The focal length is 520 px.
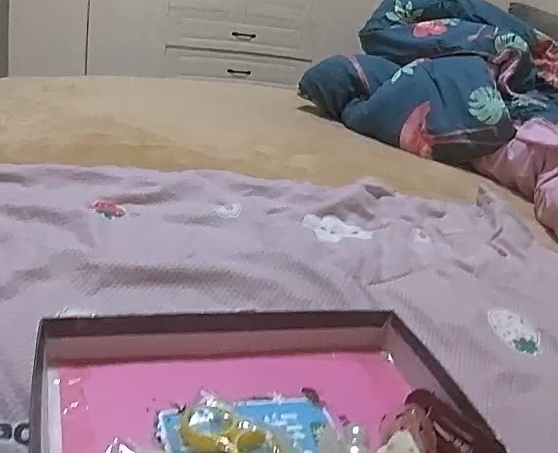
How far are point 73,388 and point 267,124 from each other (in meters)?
1.015

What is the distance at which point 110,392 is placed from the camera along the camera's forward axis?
34.3 centimetres

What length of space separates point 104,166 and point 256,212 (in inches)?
10.94

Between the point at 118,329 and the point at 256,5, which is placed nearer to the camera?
the point at 118,329

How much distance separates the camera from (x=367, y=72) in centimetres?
143.2

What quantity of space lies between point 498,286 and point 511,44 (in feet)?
3.067

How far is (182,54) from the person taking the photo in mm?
2621

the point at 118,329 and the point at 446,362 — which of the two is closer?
the point at 118,329

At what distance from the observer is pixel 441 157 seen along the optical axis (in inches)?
50.66

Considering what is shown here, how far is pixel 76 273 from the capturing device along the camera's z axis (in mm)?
457

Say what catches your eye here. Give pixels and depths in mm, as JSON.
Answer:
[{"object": "shallow box", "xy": [212, 324], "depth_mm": 403}, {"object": "bundled blue quilt", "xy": [441, 60], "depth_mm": 1328}]

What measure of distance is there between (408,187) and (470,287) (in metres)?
0.416

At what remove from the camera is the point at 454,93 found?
1.251m

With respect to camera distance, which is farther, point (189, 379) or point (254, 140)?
point (254, 140)

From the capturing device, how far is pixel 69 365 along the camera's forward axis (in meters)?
0.356

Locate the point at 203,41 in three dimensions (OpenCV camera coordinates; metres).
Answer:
(-0.360, -0.987, 2.627)

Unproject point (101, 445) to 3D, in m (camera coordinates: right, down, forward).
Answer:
(-0.112, 0.137, 0.295)

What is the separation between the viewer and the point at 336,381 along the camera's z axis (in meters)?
0.410
